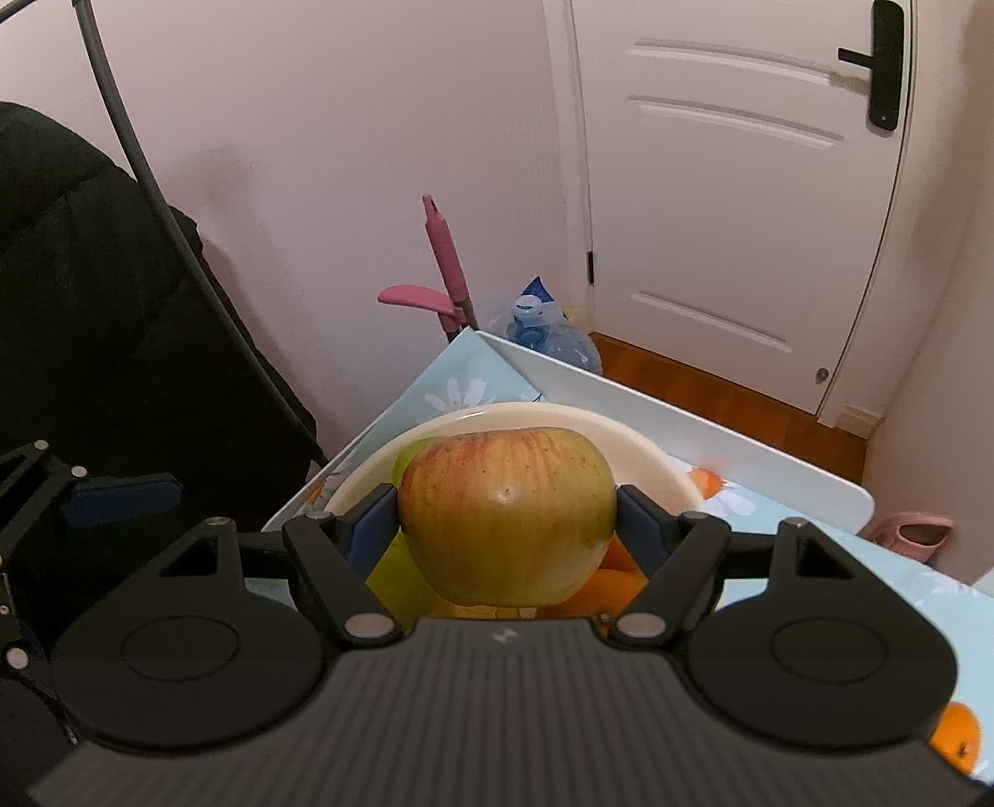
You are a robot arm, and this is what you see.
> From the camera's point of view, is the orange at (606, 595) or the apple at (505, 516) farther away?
The farther one is the orange.
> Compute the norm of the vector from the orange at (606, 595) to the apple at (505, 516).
I'd say 81 millimeters.
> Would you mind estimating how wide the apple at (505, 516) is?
I'd estimate 59 millimeters.
